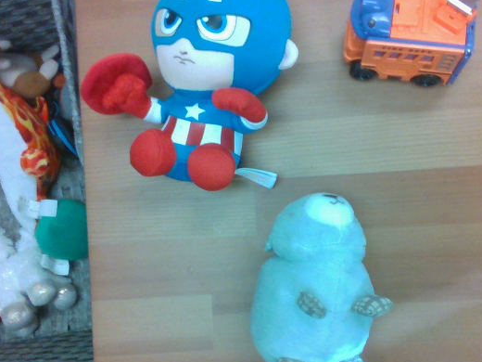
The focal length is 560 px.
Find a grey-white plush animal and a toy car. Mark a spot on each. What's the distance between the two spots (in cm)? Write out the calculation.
Grey-white plush animal: pixel (313, 293), depth: about 38.0 cm
Toy car: pixel (412, 39), depth: about 38.8 cm
Offset in the image plane: about 18.6 cm
Depth offset = 38.8 - 38.0 = 0.8 cm
Total distance = sqrt(offset in the image plane^2 + depth offset^2) = sqrt(18.6^2 + 0.8^2) = 18.6 cm
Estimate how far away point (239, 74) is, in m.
0.403
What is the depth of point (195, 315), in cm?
43.9
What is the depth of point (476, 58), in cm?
44.4
